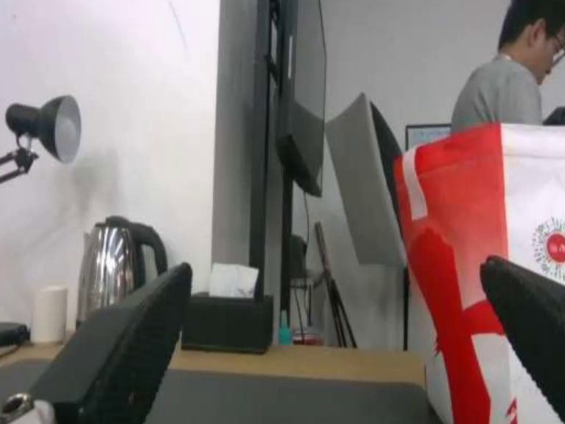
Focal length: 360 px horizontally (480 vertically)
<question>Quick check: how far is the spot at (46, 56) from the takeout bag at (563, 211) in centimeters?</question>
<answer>130.9 cm</answer>
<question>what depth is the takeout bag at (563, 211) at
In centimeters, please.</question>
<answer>32.7 cm</answer>
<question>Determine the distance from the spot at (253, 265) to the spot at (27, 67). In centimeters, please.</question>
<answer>80.9 cm</answer>
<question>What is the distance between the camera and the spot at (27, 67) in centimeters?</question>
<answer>114.2 cm</answer>
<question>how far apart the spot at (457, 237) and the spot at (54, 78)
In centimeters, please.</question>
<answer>118.5 cm</answer>
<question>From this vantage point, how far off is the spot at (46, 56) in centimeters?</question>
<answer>113.2 cm</answer>
